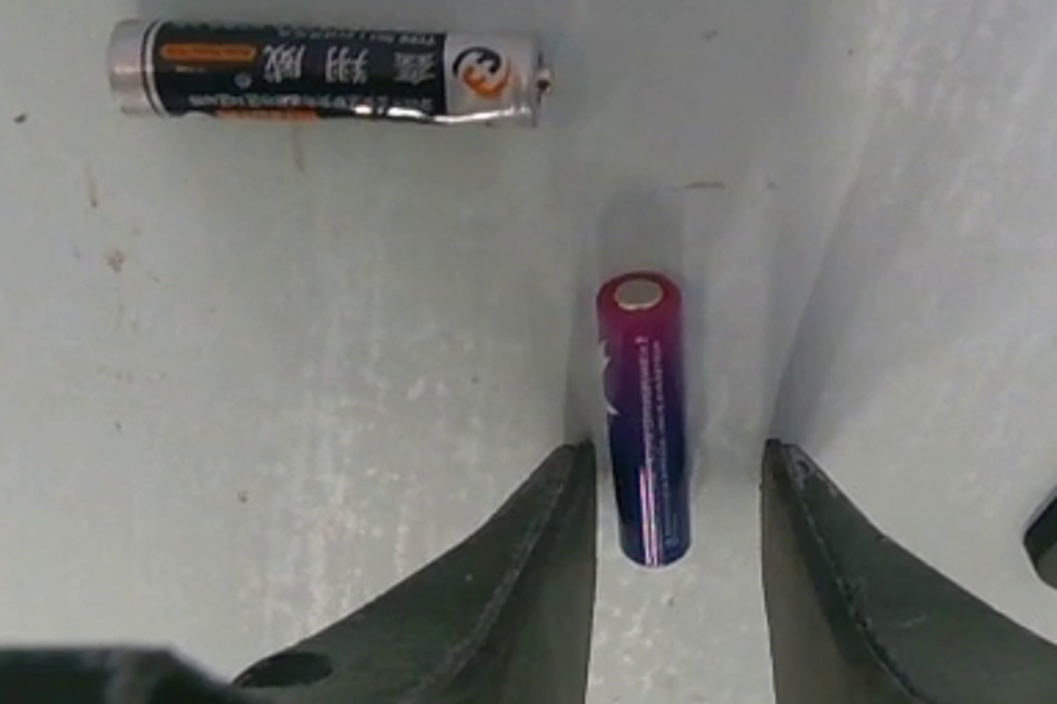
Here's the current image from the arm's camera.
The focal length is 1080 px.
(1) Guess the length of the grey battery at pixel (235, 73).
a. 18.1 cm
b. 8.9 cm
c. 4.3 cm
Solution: c. 4.3 cm
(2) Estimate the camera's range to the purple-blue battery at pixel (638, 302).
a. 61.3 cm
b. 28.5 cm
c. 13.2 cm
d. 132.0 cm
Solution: c. 13.2 cm
